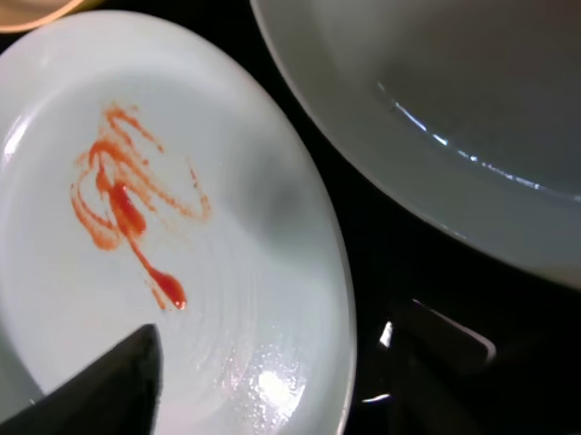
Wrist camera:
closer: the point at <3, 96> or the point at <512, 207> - The point at <512, 207>.
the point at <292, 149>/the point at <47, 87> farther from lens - The point at <47, 87>.
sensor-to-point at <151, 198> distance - 5 in.
